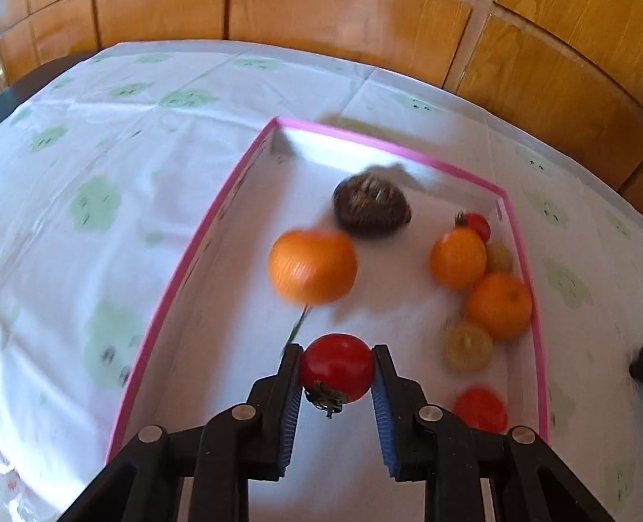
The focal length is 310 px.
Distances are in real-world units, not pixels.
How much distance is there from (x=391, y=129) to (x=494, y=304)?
20.4 centimetres

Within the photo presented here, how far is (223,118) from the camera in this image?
251 millimetres

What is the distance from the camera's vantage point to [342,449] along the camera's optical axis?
120mm

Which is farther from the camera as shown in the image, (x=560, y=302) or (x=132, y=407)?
(x=560, y=302)

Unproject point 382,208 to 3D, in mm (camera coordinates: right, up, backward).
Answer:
(35, 31, -175)

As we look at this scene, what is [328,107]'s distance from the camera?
0.284 metres

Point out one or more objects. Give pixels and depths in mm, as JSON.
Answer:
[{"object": "box", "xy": [179, 276], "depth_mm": 129}, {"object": "tomato", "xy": [336, 366], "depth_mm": 99}]

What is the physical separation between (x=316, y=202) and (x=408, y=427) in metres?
0.156

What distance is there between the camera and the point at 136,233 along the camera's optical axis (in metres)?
0.173

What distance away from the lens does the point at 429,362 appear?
0.492 feet

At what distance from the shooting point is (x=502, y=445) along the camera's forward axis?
6.0 centimetres

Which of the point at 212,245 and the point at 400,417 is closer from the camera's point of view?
the point at 400,417

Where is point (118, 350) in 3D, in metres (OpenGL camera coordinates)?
(-0.106, -0.045, -0.131)

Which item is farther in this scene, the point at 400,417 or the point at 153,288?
the point at 153,288

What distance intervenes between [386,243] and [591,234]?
283 millimetres

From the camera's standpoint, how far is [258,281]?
0.531 ft

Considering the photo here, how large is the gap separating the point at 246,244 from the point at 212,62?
0.314 meters

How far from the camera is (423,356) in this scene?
0.152m
